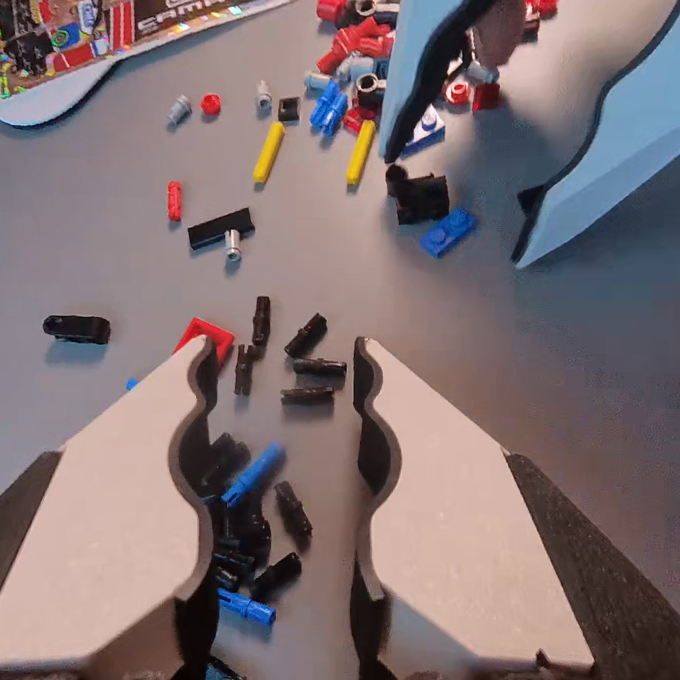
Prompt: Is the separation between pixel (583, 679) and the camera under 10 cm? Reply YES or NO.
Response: YES

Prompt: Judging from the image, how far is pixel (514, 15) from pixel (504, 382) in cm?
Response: roughly 11.2 cm

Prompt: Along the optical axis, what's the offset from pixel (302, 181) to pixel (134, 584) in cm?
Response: I'd say -13.4 cm.

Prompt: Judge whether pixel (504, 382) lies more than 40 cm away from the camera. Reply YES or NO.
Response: NO

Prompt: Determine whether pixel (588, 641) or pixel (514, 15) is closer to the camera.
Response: The closer one is pixel (588, 641).

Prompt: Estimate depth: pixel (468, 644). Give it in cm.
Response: It's roughly 6.3 cm from the lens.

